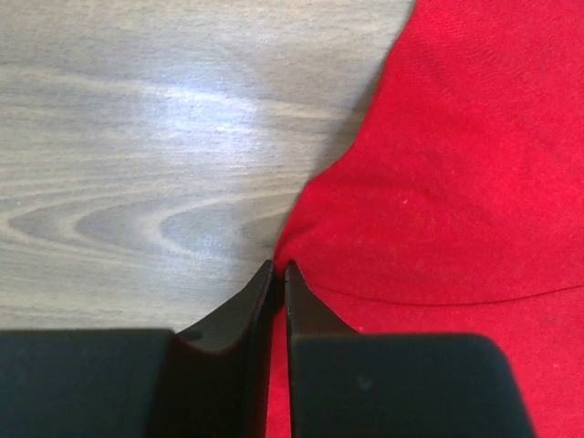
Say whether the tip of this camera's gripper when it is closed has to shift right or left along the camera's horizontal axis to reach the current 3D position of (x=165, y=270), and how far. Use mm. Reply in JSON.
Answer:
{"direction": "left", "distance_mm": 49}

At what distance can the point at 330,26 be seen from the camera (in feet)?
0.41

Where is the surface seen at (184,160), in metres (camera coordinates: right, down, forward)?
(-0.043, -0.025, 0.140)

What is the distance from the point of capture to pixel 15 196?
0.14 metres

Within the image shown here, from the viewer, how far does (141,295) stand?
15.8 cm

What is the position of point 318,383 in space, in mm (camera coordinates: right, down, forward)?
(2, 14, 31)

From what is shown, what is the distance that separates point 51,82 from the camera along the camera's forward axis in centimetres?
13.1

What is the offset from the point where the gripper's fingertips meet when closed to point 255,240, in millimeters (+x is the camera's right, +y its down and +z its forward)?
(-10, -12, 1)

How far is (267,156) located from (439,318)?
10.4 centimetres

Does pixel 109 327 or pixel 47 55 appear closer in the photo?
pixel 47 55

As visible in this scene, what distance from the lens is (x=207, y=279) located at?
0.16m

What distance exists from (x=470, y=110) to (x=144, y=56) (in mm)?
123

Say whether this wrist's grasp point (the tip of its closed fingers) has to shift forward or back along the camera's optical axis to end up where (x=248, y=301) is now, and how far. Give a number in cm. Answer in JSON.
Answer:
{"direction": "back", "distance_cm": 5.1}

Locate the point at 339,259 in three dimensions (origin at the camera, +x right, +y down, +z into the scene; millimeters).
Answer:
(19, 15, 148)

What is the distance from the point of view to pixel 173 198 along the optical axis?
0.475 ft

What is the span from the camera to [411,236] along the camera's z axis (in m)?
0.14

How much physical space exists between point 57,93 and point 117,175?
36mm

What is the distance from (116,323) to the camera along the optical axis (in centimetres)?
16.2

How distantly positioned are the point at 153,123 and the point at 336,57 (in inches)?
2.87

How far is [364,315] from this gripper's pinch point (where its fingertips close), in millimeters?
45

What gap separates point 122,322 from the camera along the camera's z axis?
0.531 ft

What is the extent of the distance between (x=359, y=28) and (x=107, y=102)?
3.83 inches

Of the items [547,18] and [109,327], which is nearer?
[547,18]

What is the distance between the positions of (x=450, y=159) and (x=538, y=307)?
8.3cm
